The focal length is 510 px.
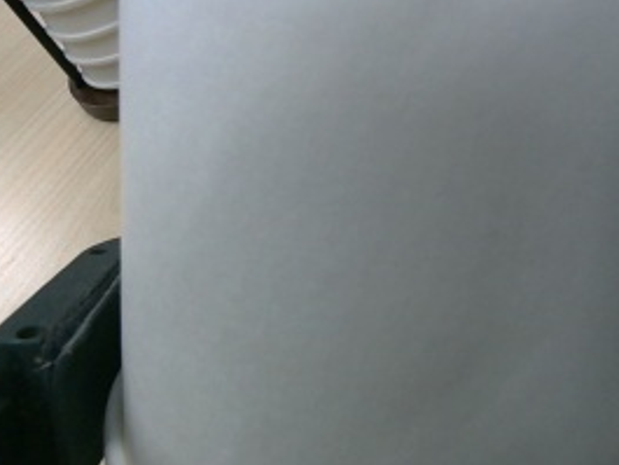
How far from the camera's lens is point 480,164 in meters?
0.048

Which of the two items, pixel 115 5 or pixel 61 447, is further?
pixel 115 5

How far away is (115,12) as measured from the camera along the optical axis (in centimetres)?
23.4

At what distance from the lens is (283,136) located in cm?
4.8

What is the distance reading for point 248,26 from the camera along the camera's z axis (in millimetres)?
47

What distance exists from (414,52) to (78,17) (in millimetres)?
238

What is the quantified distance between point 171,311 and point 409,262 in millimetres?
28

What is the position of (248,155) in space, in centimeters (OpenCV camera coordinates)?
(-0.6, -0.8, 5.0)

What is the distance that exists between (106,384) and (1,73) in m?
0.367

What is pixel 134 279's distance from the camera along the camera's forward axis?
0.063 m

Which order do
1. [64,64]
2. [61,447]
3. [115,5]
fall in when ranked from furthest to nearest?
[64,64] > [115,5] > [61,447]

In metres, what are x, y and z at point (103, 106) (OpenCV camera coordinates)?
(-0.109, -0.067, 0.268)

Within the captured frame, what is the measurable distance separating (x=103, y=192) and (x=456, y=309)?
0.737 ft

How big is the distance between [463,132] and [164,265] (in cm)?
3.5

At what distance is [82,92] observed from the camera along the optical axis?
0.912 feet

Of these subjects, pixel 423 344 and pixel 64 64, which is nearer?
pixel 423 344

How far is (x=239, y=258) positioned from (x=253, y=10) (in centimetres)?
2.4

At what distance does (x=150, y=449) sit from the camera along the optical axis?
0.215 ft

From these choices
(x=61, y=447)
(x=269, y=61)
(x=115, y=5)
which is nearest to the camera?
(x=269, y=61)

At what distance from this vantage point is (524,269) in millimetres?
52

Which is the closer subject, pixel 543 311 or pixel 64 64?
pixel 543 311

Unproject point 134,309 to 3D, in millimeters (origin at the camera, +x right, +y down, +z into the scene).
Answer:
(-22, 10, 64)

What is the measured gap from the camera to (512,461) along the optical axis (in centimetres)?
5.6
